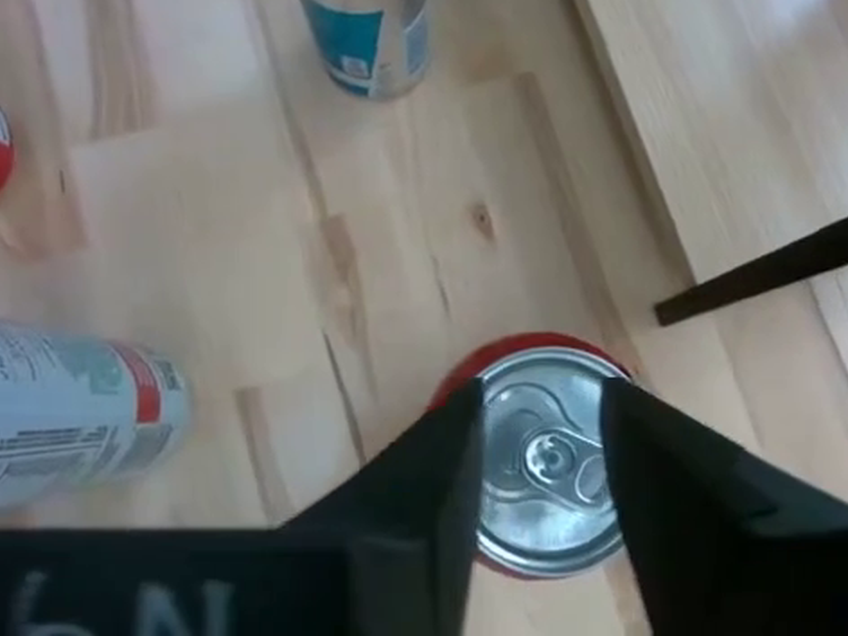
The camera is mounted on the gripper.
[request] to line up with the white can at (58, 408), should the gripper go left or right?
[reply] Left.
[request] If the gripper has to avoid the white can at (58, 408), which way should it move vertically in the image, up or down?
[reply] Up.
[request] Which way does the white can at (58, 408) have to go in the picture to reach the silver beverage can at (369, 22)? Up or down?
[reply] Up.
